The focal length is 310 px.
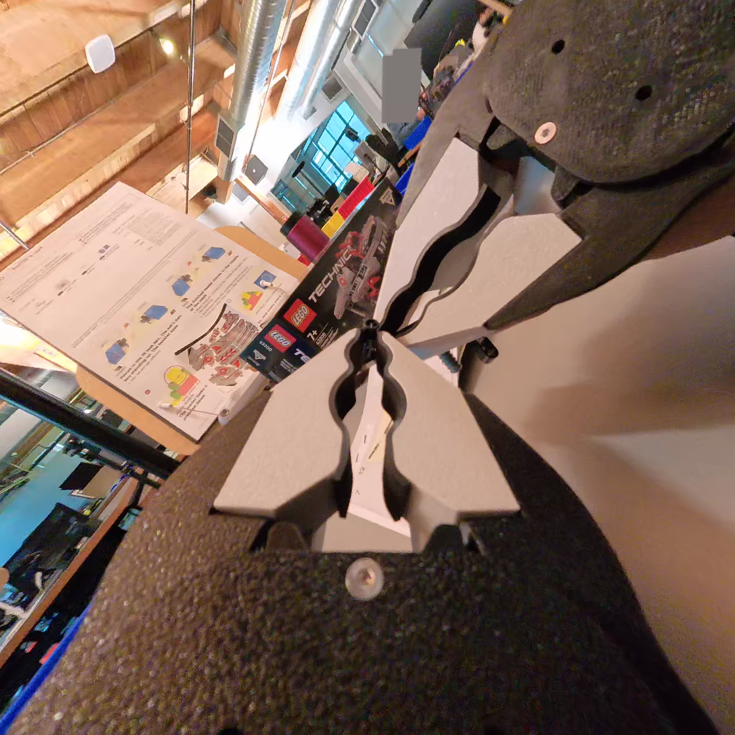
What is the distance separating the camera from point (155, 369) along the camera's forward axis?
1.436 ft

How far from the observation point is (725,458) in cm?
11.8

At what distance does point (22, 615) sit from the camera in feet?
4.105

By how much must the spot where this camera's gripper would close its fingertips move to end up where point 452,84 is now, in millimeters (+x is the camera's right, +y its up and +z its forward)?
(768, 2535, 2628)

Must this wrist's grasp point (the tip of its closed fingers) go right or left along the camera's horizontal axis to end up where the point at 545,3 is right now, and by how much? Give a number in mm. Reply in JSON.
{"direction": "right", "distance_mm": 54}

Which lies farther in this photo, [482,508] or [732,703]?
[732,703]

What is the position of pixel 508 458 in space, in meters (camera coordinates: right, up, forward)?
(0.035, -0.022, 0.076)

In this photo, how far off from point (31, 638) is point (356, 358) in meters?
2.280

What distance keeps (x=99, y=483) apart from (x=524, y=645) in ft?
14.179

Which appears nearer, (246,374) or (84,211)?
(246,374)

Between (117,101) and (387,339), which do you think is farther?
(117,101)

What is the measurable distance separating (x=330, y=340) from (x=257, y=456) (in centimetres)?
31.9

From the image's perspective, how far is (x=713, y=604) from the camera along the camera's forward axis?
0.100 metres

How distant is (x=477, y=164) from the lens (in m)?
0.115

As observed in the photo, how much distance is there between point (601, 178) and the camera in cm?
8.9

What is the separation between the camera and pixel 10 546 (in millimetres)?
3744

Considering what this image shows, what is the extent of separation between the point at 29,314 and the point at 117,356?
156 mm

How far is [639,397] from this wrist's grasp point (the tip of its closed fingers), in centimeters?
13.9

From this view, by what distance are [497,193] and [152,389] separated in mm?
475

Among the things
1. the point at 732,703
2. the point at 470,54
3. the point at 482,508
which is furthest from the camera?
the point at 470,54

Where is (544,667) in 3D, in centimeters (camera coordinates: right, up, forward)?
(2.4, -4.0, 4.1)

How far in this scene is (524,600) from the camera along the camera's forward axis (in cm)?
4.8

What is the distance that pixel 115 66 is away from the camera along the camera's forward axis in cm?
325.9

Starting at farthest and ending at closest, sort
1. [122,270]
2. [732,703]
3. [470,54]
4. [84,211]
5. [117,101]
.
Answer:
[117,101] > [470,54] > [84,211] > [122,270] > [732,703]

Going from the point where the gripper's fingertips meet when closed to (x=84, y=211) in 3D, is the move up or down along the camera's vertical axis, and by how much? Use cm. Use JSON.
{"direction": "up", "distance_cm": 25.8}

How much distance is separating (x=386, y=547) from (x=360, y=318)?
274 mm

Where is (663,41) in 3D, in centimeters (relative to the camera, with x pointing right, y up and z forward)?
(7.5, 8.3, 7.8)
